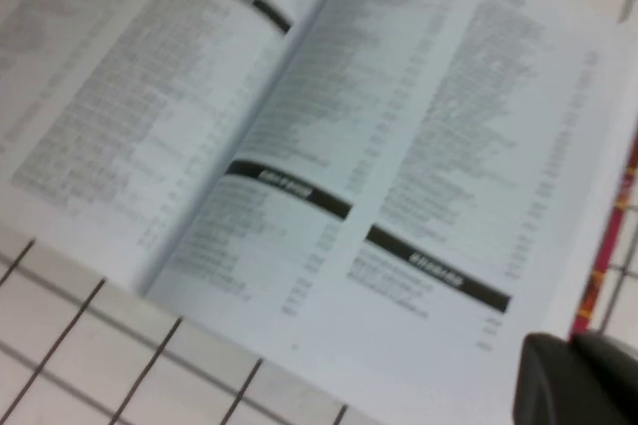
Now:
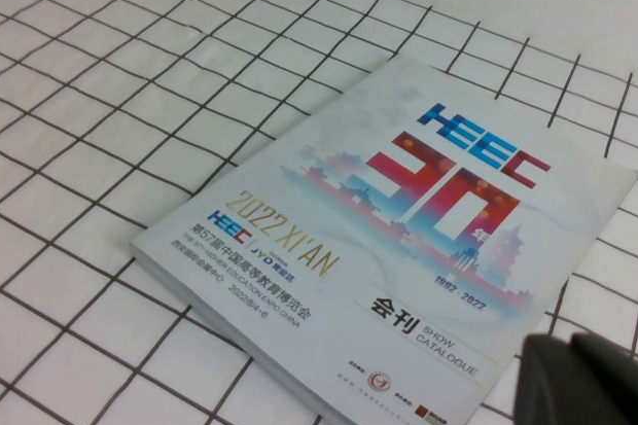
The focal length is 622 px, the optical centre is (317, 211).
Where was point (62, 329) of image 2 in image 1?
[78, 311]
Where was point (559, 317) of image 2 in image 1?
[628, 272]
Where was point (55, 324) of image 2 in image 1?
[70, 305]
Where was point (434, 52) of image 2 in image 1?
out of view
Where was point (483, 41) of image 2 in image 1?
out of view
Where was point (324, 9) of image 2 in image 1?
out of view
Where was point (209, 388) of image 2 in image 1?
[230, 371]
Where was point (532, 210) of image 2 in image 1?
[606, 134]
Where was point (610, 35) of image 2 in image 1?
out of view
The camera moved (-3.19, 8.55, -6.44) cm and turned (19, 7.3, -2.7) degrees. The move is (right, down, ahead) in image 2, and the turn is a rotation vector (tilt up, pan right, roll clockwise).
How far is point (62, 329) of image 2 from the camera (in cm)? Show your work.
In image 1: (78, 311)
Lens distortion: small
Corrected for the turn = (78, 311) rotated by (-19, -7.3, 2.7) degrees = (-66, 543)
Shift in y = 543 - 329 = 214 px
Pixels from centre = 543 - 211 = 332 px
Depth = (focal length * move down - pixels from centre * move ahead) / shift = (622 * 8.55 - 332 * (-6.44)) / 214 = (5318.1 - (-2138.08)) / 214 = 7456.18 / 214 = 34.8 cm
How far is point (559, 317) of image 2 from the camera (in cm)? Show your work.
In image 1: (628, 272)
Lens distortion: small
Corrected for the turn = (628, 272) rotated by (-19, -7.3, 2.7) degrees = (550, 500)
Shift in y = 500 - 317 = 183 px
Pixels from centre = 500 - 211 = 289 px
Depth = (focal length * move down - pixels from centre * move ahead) / shift = (622 * 8.55 - 289 * (-6.44)) / 183 = (5318.1 - (-1861.16)) / 183 = 7179.26 / 183 = 39.2 cm
